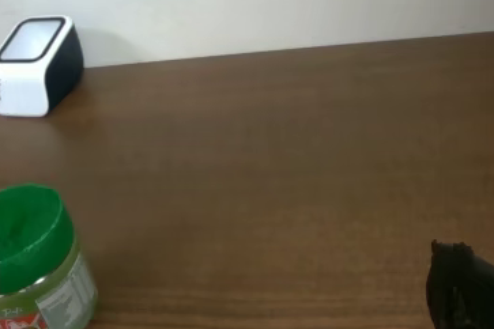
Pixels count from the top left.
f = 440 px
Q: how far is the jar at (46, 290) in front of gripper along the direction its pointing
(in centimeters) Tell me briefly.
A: The axial distance from the jaws to the jar at (46, 290) is 10.6 centimeters.
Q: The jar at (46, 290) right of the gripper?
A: no
